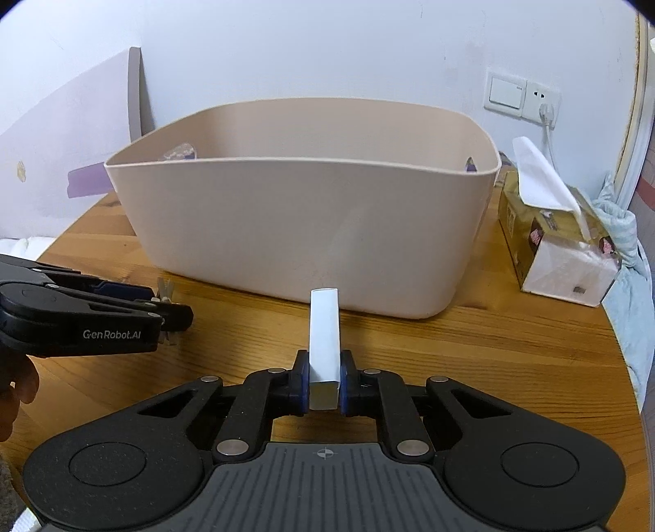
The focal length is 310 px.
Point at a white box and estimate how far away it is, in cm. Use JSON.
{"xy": [324, 340], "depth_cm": 13.2}
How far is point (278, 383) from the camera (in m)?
0.095
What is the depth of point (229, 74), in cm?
52.3
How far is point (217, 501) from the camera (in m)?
0.040
